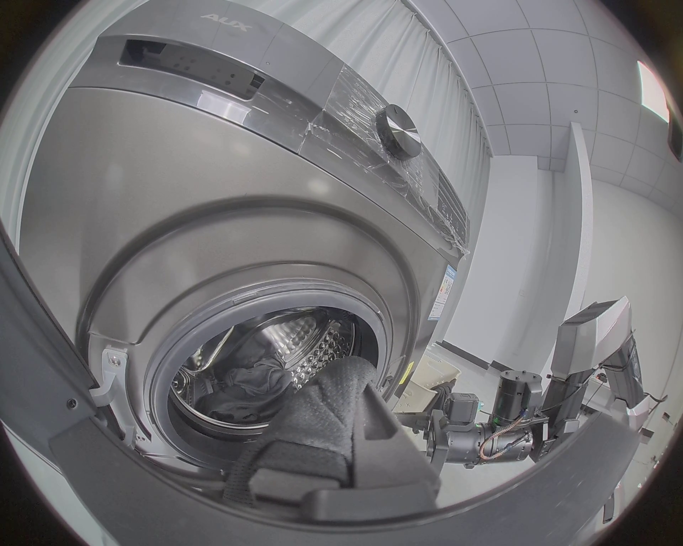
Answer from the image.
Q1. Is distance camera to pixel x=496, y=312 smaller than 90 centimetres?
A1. no

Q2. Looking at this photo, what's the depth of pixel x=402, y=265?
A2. 22.7 centimetres

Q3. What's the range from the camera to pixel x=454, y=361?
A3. 177.9 centimetres

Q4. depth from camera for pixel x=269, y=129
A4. 9.9 centimetres

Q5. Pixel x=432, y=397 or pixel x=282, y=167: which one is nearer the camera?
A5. pixel x=282, y=167

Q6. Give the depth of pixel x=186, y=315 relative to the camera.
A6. 10.9 centimetres

